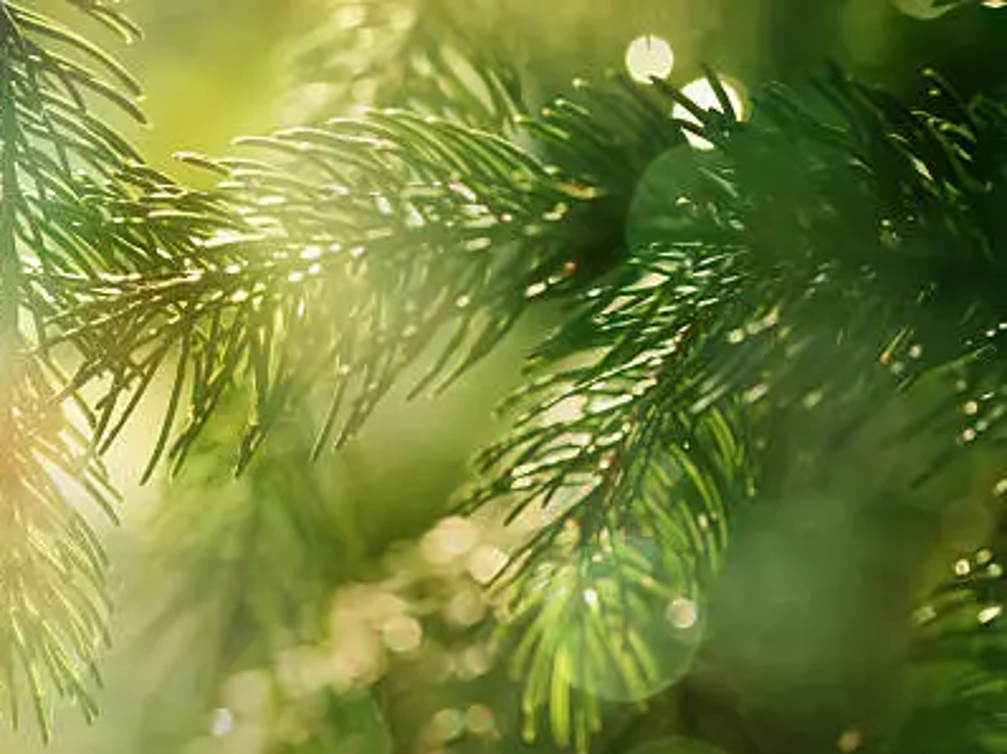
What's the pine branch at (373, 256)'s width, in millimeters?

Approx. 53 millimeters

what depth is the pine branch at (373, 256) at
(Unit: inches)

Approx. 17.9 inches

